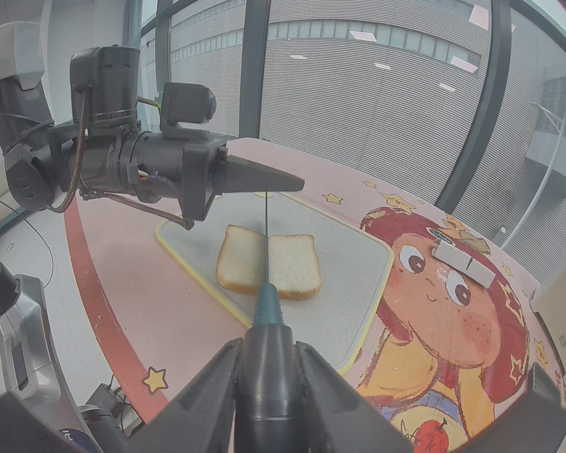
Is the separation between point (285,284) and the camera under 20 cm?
yep
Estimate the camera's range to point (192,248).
19 cm
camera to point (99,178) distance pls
12 cm
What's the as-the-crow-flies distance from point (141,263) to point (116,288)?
4 cm
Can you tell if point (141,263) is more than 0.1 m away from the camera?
yep
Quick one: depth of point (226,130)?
164 cm
